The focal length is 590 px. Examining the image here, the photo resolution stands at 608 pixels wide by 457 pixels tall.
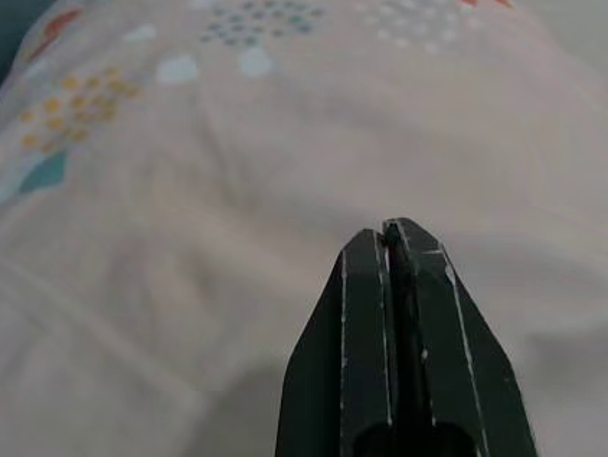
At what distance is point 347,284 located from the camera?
0.085 meters

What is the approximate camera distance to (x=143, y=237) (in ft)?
0.619

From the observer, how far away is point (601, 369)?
14.5 cm

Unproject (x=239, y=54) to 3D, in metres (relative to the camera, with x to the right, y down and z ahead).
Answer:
(-0.029, -0.079, 0.263)

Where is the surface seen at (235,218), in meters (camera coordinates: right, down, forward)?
(-0.022, -0.003, 0.187)

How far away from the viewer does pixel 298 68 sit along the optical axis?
9.67 inches

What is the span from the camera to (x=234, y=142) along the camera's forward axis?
0.706ft

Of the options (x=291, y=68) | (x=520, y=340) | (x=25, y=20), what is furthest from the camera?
(x=25, y=20)

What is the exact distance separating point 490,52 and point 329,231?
126 millimetres

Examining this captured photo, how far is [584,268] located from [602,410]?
0.132ft

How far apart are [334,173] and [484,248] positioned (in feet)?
0.182

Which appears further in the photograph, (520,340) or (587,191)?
(587,191)

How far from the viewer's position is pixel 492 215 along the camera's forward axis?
0.177 meters

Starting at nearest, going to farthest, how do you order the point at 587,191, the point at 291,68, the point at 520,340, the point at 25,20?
1. the point at 520,340
2. the point at 587,191
3. the point at 291,68
4. the point at 25,20

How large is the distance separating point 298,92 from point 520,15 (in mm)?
147

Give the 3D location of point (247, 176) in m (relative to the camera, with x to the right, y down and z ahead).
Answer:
(-0.019, -0.018, 0.200)

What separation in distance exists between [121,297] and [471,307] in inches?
4.79

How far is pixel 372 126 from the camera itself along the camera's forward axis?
0.211 m

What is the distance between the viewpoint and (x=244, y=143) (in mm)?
213

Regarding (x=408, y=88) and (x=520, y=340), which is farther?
(x=408, y=88)

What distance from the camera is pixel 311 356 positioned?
0.078 metres

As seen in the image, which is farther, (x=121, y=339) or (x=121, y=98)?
(x=121, y=98)

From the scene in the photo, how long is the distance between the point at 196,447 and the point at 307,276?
5.2 centimetres
